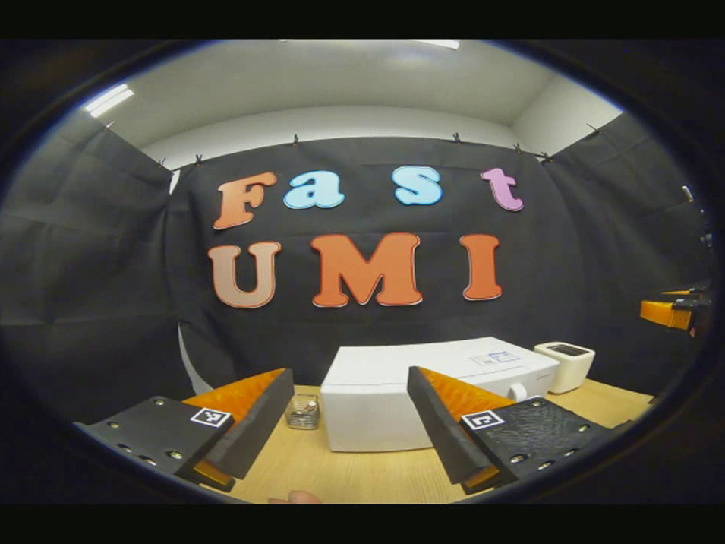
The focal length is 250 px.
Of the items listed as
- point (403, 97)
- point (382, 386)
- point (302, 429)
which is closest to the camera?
point (382, 386)

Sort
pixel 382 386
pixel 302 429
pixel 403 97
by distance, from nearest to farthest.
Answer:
pixel 382 386
pixel 302 429
pixel 403 97

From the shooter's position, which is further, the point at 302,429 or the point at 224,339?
the point at 224,339

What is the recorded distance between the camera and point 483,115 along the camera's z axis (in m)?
1.317

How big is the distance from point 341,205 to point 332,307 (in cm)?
42.4

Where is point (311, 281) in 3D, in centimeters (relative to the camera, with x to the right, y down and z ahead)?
(-17.2, 3.6, 80.7)

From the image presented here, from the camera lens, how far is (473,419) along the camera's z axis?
7.2 centimetres

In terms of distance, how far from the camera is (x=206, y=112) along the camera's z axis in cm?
100.8

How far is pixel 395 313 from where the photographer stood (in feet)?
2.562

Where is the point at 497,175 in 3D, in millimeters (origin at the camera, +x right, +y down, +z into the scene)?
(608, -486, 880)

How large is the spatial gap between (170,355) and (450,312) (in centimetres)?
116.1

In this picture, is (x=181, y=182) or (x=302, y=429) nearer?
(x=302, y=429)

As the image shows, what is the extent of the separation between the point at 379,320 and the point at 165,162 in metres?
1.660

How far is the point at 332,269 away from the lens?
804 mm

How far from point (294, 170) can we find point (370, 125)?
65.7cm

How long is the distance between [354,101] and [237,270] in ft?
4.495

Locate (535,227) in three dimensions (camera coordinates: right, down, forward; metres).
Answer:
(0.732, -0.213, 0.818)

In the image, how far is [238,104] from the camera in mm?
1045

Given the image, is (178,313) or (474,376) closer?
(474,376)

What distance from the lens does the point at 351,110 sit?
1.203 meters

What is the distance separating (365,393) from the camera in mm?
342

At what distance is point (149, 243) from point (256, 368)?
794mm

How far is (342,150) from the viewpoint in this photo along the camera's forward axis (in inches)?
36.81
